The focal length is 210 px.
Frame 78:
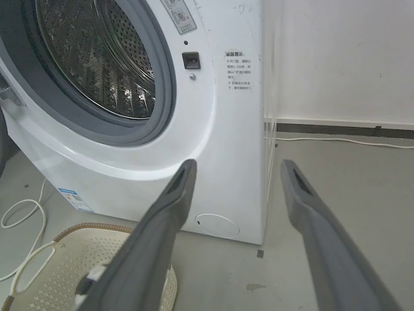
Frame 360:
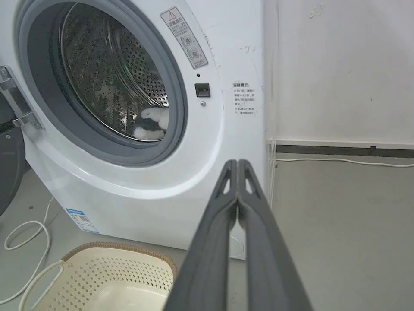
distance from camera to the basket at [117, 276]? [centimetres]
58.2
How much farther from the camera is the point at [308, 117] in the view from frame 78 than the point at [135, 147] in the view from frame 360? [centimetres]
26.9
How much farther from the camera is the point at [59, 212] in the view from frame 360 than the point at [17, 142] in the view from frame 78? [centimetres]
33.2
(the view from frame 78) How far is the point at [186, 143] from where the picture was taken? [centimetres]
38.9
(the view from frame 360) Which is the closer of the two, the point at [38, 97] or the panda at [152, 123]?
point at [38, 97]
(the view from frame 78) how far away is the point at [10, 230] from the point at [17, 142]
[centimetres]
41.7
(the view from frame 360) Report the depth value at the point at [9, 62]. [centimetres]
43.0
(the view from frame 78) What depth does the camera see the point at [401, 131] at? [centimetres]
70.2
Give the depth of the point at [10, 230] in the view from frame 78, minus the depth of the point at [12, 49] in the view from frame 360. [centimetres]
35.8
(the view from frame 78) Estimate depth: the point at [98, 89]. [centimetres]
52.7
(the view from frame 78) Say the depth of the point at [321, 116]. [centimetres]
79.2
